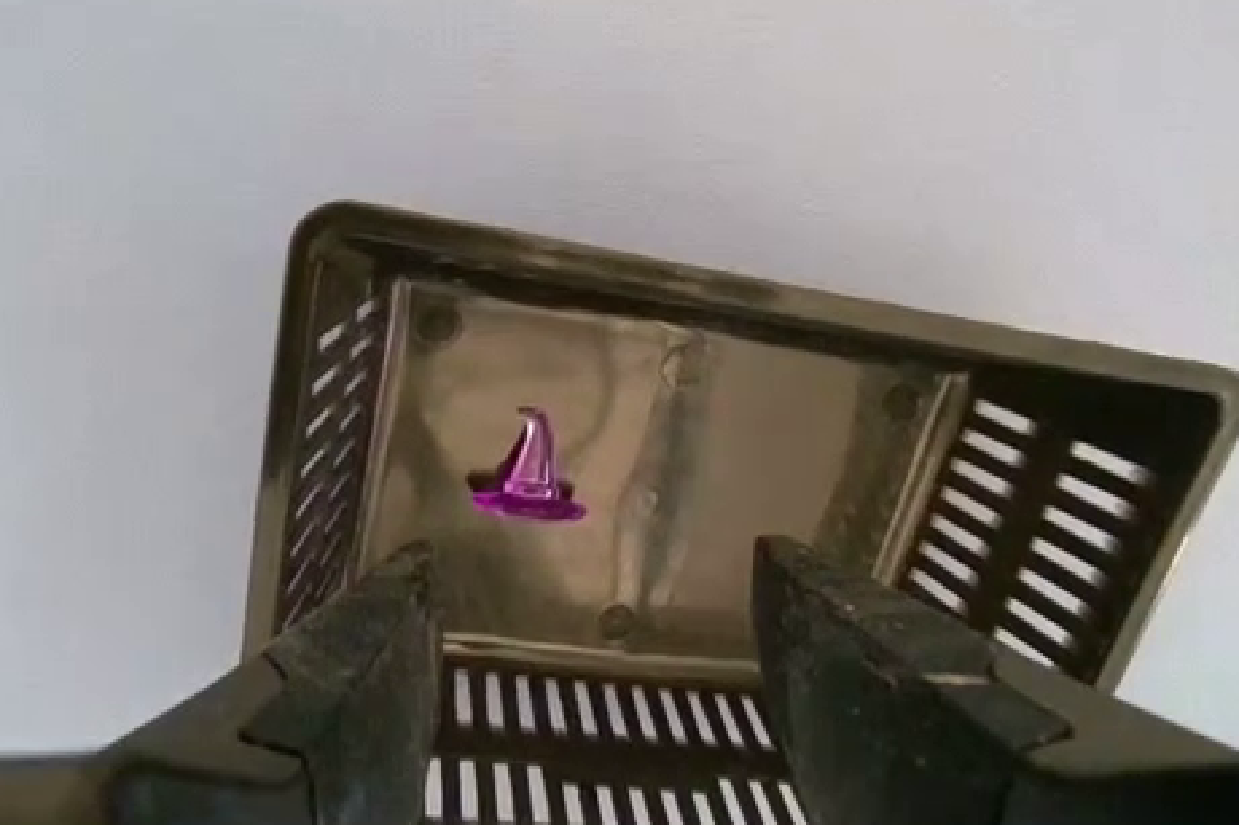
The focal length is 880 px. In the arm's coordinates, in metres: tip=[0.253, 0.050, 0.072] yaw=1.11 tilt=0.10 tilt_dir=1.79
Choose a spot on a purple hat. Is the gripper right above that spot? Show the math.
Purple hat: pixel (530, 468)
Where the gripper would land: (537, 437)
Error right in the picture ≈ -0.001 m
Error up in the picture ≈ -0.006 m
Picture right, in the arm's axes = (cos(yaw), sin(yaw)) = (cos(1.11), sin(1.11)) = (0.445, 0.896)
Picture up, in the arm's axes = (-sin(yaw), cos(yaw)) = (-0.896, 0.445)
Move = error right · picture right + error up · picture up = -0.001 · (0.445, 0.896) + (-0.006) · (-0.896, 0.445) = (0.005, -0.004) m
Goal = tip + move = (0.253, 0.050) + (0.005, -0.004) = (0.258, 0.046) m
Distance to move = √(0.005² + (-0.004)²) = 0.006 m
Lined up (within 0.02 m)? 0.006 < 0.02, so yes
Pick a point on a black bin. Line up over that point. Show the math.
Black bin: pixel (732, 530)
Where the gripper would land: (537, 437)
Error right in the picture ≈ 0.044 m
Error up in the picture ≈ -0.024 m
Picture right, in the arm's axes = (cos(yaw), sin(yaw)) = (cos(1.11), sin(1.11)) = (0.445, 0.896)
Picture up, in the arm's axes = (-sin(yaw), cos(yaw)) = (-0.896, 0.445)
Move = error right · picture right + error up · picture up = 0.044 · (0.445, 0.896) + (-0.024) · (-0.896, 0.445) = (0.041, 0.029) m
Goal = tip + move = (0.253, 0.050) + (0.041, 0.029) = (0.294, 0.079) m
Distance to move = √(0.041² + 0.029²) = 0.050 m
Lined up already (within 0.02 m)? 0.050 ≥ 0.02, so no
